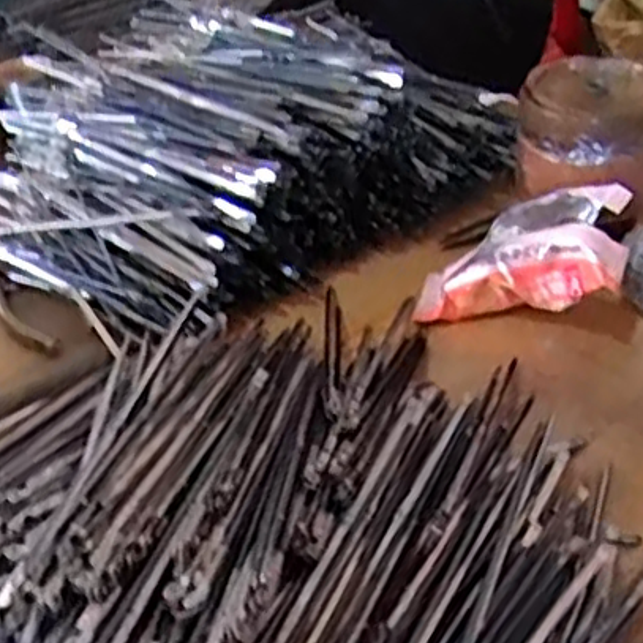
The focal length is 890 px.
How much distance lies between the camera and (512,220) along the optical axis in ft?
1.769

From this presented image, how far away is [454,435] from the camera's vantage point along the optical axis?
0.395 meters

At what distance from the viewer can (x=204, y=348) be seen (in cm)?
42.3

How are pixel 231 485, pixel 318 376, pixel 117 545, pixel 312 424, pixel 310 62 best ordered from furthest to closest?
pixel 310 62, pixel 318 376, pixel 312 424, pixel 231 485, pixel 117 545

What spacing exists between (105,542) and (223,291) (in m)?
0.246

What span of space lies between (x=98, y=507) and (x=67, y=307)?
0.913ft

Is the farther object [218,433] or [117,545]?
[218,433]

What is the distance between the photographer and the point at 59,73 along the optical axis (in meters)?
0.635

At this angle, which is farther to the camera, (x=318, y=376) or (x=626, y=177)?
(x=626, y=177)

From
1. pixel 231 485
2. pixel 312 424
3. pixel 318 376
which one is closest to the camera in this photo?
pixel 231 485

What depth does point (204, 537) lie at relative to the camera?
300 millimetres

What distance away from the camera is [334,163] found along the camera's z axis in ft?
1.786

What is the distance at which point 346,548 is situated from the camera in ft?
1.076

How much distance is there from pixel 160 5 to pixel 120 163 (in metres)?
0.178

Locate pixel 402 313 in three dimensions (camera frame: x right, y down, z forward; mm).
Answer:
(49, -5, 538)

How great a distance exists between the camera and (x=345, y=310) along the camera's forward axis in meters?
0.550

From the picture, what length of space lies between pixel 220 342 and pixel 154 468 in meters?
0.111

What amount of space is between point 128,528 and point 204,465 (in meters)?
0.043

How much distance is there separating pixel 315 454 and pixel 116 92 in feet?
1.118

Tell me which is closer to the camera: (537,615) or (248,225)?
(537,615)

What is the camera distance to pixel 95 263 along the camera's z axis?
542mm

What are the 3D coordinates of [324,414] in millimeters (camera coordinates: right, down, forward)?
(1, 41, 389)

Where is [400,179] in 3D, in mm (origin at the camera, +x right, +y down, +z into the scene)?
(52, -93, 582)
